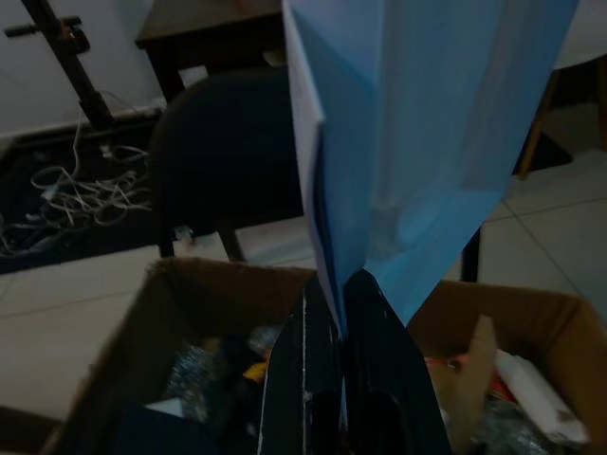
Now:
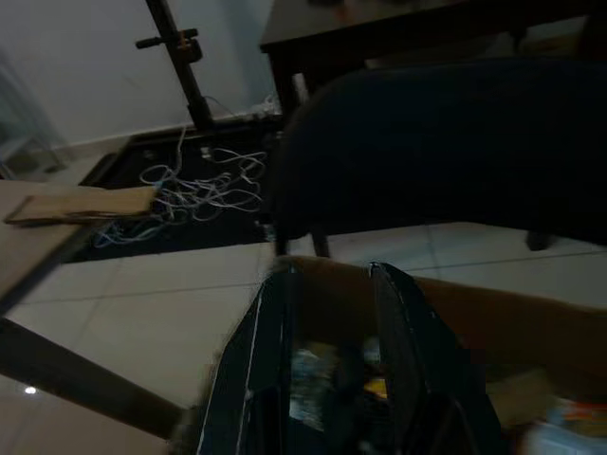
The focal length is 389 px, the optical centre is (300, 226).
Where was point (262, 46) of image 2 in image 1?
[138, 42]
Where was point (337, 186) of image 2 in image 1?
[214, 184]
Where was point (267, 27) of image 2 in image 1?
[149, 19]
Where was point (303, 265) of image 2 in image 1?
[180, 266]
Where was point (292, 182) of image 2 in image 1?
[170, 183]
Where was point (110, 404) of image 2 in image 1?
out of view
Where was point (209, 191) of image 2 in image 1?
[112, 193]
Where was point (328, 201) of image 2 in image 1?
[208, 199]
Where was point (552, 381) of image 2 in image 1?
hidden
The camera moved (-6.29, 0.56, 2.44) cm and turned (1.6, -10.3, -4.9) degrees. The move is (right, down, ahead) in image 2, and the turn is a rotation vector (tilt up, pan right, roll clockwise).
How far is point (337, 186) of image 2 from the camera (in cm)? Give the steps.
Same point in image 1: (214, 184)
Lens distortion: small
With the camera's turn undone = (214, 184) rotated by (-1.6, 10.3, 4.9) degrees = (289, 192)
Shift in x = 289 - 337 = -48 px
Pixels from centre = 289 - 300 = -11 px
Depth = (focal length × move right - pixels from centre × move ahead) / shift = (389 × (-6.29) - (-11) × 2.44) / (-48) = (-2446.81 - (-26.84)) / (-48) = -2419.97 / (-48) = 50.4 cm
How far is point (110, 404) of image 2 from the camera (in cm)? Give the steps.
Same point in image 1: out of view, so can't triangulate
Depth ≈ 51.4 cm
